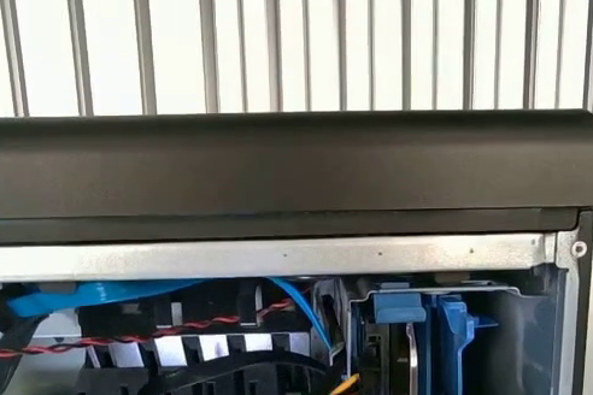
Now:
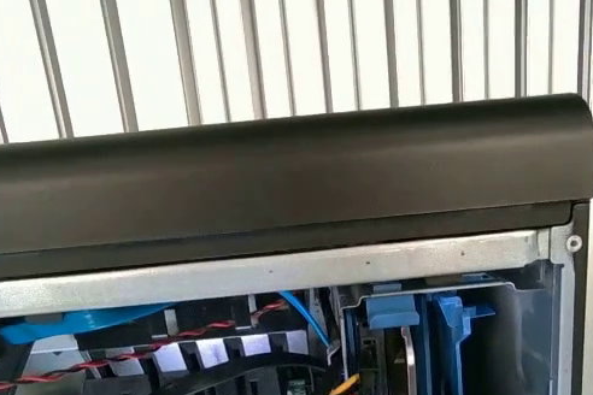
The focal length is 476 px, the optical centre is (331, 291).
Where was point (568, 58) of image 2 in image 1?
[573, 98]
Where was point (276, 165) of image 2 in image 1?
[299, 153]
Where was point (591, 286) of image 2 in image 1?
[589, 319]
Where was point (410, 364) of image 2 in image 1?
[412, 365]
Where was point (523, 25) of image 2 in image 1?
[532, 65]
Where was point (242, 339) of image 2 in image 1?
[245, 336]
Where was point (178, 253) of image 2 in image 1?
[197, 231]
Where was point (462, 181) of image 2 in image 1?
[474, 180]
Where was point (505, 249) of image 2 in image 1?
[513, 250]
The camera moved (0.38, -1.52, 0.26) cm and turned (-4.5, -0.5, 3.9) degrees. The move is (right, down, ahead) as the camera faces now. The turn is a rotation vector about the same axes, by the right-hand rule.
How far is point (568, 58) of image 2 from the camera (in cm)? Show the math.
Match in image 1: (573, 98)
Lens distortion: small
With the camera's turn undone = (573, 98) rotated by (4.5, 0.5, -3.9) degrees = (572, 35)
Shift in y = 35 − 58 = -23 px
Pixels from centre = 35 − 291 = -256 px
Depth = (focal length × move down − pixels from centre × move ahead) ÷ shift = (476 × (-1.52) − (-256) × 0.26) ÷ (-23) = (-723.52 − (-66.56)) ÷ (-23) = -656.96 ÷ (-23) = 28.6 cm
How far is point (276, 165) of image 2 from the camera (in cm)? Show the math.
Match in image 1: (299, 153)
Lens distortion: small
With the camera's turn undone = (299, 153) rotated by (4.5, 0.5, -3.9) degrees = (292, 114)
Shift in y = 114 − 165 = -51 px
Pixels from centre = 114 − 291 = -177 px
Depth = (focal length × move down − pixels from centre × move ahead) ÷ shift = (476 × (-1.52) − (-177) × 0.26) ÷ (-51) = (-723.52 − (-46.02)) ÷ (-51) = -677.5 ÷ (-51) = 13.3 cm
